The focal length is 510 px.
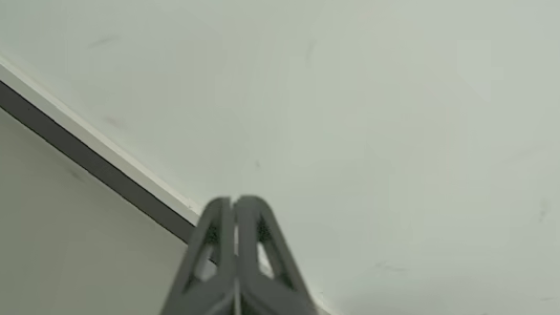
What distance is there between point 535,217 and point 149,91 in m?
0.596

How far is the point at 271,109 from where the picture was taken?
0.713m

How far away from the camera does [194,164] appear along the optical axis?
0.765 meters

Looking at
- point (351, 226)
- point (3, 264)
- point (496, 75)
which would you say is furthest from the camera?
point (351, 226)

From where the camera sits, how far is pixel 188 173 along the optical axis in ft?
2.539

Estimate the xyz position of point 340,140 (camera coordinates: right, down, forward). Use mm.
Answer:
(84, -24, 736)

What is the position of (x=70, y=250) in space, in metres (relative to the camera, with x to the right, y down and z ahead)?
(-0.283, 0.126, 0.661)

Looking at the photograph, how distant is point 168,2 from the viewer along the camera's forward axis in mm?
636

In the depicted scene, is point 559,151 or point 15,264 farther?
point 559,151

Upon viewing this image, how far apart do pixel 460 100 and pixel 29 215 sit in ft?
1.934

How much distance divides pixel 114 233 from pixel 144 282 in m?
0.087

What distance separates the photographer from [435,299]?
0.894 meters

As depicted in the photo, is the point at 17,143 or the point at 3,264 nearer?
the point at 3,264

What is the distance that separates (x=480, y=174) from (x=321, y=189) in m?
0.225

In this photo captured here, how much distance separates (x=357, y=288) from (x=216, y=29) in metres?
0.500

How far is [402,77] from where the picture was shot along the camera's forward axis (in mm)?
684

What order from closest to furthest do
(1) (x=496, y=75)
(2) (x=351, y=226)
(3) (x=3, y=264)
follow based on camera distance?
1. (3) (x=3, y=264)
2. (1) (x=496, y=75)
3. (2) (x=351, y=226)

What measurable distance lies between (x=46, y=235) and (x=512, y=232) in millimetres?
682

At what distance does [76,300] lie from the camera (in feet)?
2.036

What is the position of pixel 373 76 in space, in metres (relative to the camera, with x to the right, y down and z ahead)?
(0.120, -0.105, 0.683)

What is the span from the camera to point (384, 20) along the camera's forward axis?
644mm

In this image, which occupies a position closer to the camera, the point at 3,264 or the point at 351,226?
the point at 3,264

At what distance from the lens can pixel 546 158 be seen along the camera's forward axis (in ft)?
2.426
